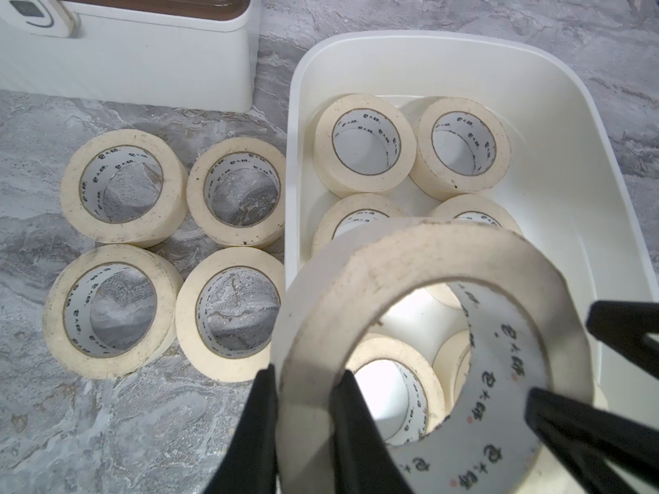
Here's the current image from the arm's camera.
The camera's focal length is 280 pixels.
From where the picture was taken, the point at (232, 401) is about twenty-eight centimetres away.
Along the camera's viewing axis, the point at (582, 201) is thirty-two centimetres out.
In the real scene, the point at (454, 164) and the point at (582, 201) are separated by thirteen centimetres, point to point.
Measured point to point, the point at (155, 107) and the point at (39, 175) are fifteen centimetres apart.
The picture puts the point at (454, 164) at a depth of thirty-seven centimetres.
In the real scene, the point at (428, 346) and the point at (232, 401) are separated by twenty-one centimetres, point to point.
